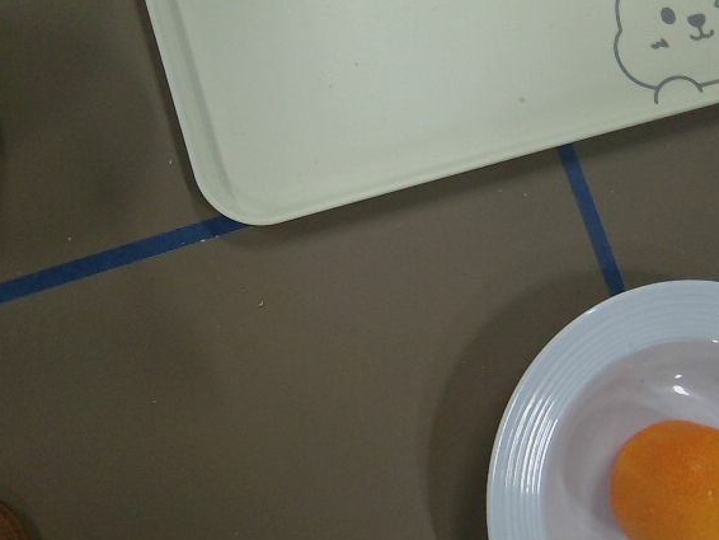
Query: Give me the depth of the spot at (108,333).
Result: 302 mm.
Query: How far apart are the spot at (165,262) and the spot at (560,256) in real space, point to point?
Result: 216 mm.
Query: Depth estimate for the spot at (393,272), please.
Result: 321 mm.
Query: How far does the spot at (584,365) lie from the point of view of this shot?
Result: 294 mm.
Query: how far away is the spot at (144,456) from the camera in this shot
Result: 298 mm.
